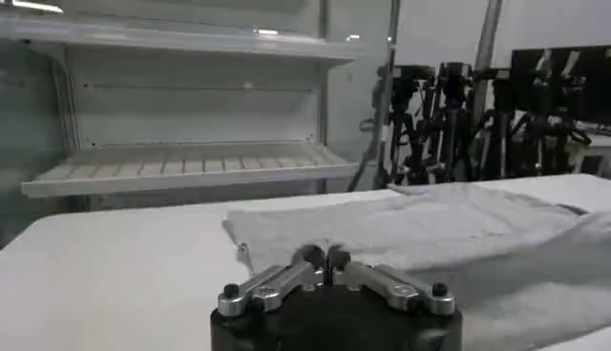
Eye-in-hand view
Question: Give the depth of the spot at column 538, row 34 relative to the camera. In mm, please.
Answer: It's 1882 millimetres away.

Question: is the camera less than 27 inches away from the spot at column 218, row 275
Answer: Yes.

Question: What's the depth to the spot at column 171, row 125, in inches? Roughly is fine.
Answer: It's about 45 inches away.

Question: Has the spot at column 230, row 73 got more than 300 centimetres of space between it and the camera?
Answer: No.

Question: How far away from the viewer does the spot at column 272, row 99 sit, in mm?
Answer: It's 1215 millimetres away.

